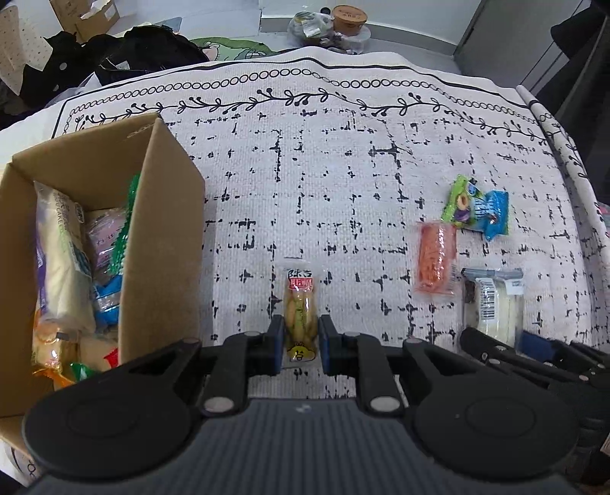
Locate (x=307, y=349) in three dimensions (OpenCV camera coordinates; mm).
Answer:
(2, 50, 141)

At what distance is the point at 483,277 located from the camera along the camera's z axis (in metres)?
0.189

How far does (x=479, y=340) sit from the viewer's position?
161 mm

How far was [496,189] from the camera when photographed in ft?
0.706

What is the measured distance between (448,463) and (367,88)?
1.001ft

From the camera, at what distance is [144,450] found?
39 mm

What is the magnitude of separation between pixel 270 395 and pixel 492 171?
278 mm

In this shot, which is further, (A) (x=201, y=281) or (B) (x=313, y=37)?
(B) (x=313, y=37)

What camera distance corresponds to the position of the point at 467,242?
8.45 inches

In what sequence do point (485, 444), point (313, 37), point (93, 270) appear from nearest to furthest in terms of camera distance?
point (485, 444) < point (93, 270) < point (313, 37)

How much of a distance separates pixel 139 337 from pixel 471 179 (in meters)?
0.278

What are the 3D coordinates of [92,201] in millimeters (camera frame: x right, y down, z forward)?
(-182, -45, 192)

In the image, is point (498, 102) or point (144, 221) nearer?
point (144, 221)

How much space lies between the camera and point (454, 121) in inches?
9.24

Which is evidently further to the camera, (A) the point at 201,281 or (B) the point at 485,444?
(A) the point at 201,281

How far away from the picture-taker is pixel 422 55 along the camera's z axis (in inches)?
38.94

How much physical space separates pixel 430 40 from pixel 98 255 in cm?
148.1

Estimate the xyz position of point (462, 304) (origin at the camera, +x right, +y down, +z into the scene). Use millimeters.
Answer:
(130, 42, 204)

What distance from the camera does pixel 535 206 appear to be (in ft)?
0.744

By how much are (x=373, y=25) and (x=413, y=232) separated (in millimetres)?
1230

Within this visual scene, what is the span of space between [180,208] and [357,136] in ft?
0.537

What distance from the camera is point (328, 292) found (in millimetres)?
202

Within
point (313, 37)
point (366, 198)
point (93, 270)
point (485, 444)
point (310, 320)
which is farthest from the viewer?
point (313, 37)
